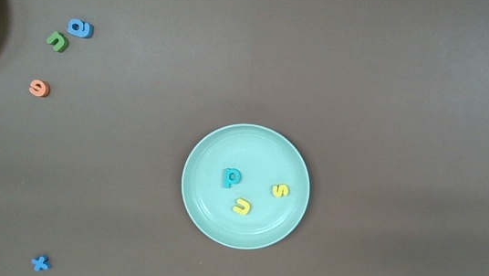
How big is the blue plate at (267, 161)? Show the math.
Actual size ≈ 19.8 cm
Edge pixels: (182, 186), (309, 186)
Apparent size = 309 − 182 = 127 px
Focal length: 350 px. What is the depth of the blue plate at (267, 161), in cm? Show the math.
Distance = focal length × actual size / apparent size = 350 × 19.8 / 127 = 54.6 cm
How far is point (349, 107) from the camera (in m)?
0.545
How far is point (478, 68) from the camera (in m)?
0.527
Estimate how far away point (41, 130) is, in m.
0.572
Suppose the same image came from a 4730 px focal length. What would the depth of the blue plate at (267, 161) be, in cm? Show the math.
Distance = focal length × actual size / apparent size = 4730 × 19.8 / 127 = 737.4 cm
